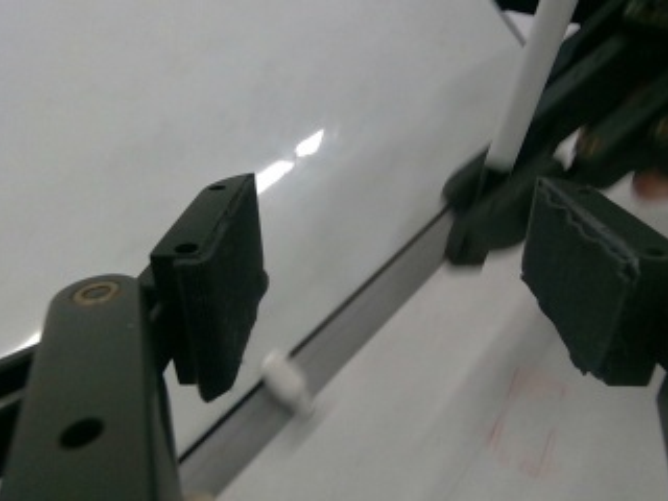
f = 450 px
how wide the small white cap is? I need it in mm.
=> 16
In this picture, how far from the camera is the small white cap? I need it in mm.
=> 196
